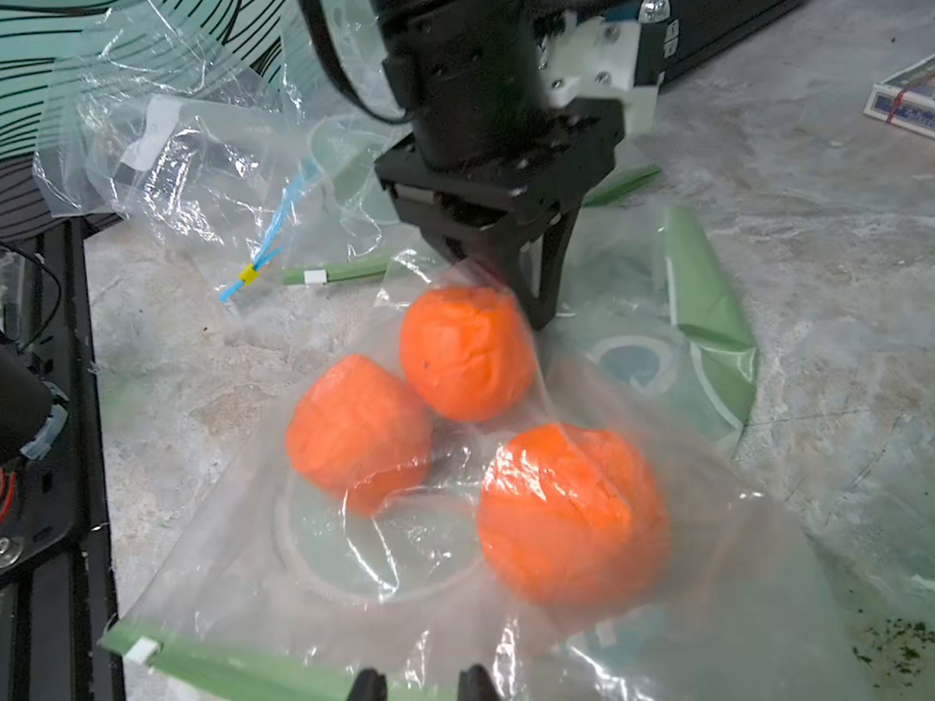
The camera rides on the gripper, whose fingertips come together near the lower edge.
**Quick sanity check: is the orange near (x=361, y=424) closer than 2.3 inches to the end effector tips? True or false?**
false

